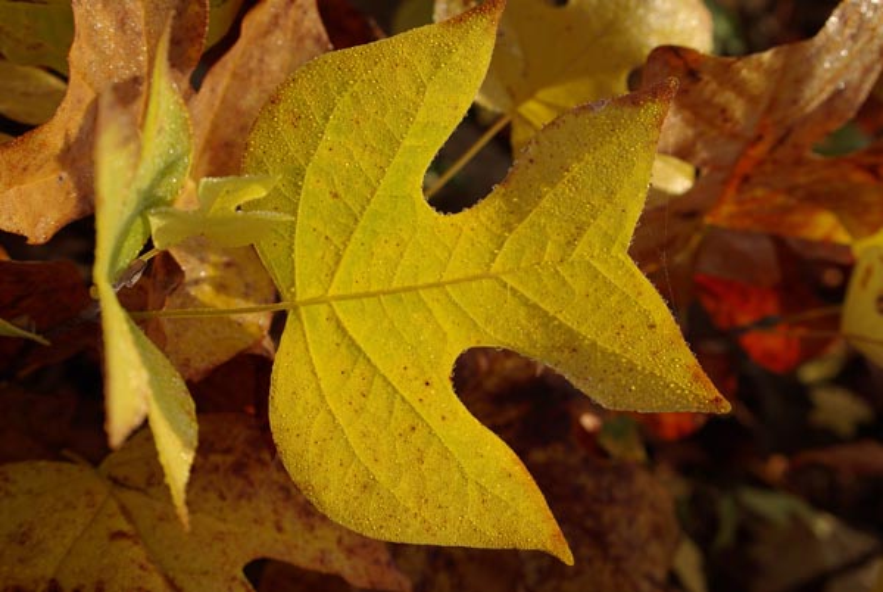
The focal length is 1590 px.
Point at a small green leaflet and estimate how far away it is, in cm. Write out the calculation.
Pixel: (115, 248)
Opposite edges: (164, 36), (186, 522)
Apparent span = sqrt((186 - 164)**2 + (522 - 36)**2) = 486 px
Actual span ~ 9.8 cm
Distance from the camera = focal length * actual span / apparent span = 1590 * 9.8 / 486 = 32.1 cm
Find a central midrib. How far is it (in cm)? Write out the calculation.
Pixel: (430, 284)
Opposite edges: (292, 302), (601, 258)
Apparent span = sqrt((601 - 292)**2 + (302 - 258)**2) = 312 px
Actual span ~ 7.4 cm
Distance from the camera = focal length * actual span / apparent span = 1590 * 7.4 / 312 = 37.7 cm
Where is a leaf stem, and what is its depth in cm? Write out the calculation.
Pixel: (211, 311)
Opposite edges: (130, 315), (296, 307)
Apparent span = sqrt((296 - 130)**2 + (315 - 307)**2) = 166 px
Actual span ~ 3.8 cm
Distance from the camera = focal length * actual span / apparent span = 1590 * 3.8 / 166 = 36.4 cm
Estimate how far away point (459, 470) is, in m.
0.369
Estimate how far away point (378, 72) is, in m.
0.365
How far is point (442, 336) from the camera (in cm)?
37.8
